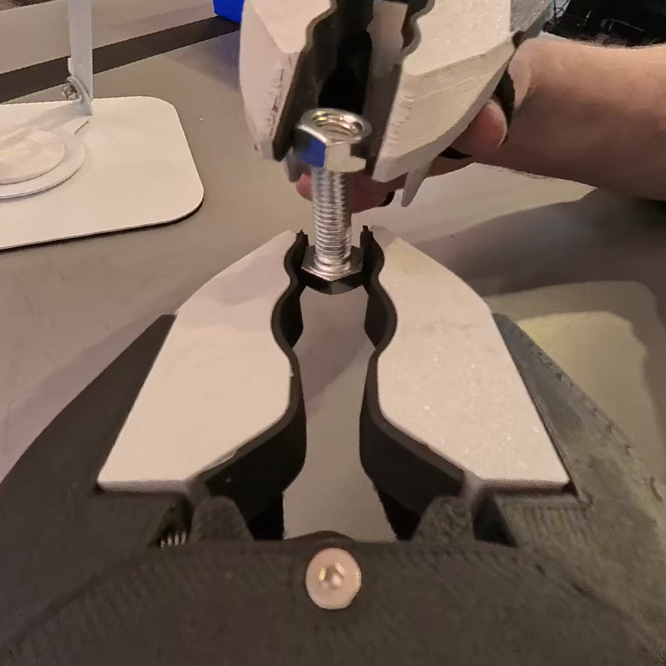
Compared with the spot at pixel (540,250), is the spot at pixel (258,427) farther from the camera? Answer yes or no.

No.

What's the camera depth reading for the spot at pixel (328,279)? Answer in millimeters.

111 mm.

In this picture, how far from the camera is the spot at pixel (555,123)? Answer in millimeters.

239 mm.

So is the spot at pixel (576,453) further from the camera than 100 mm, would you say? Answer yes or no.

No.

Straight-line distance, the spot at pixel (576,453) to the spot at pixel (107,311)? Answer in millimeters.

229 mm.

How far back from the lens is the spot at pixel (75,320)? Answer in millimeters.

228 mm.

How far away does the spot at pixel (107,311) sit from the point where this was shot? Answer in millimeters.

234 mm.

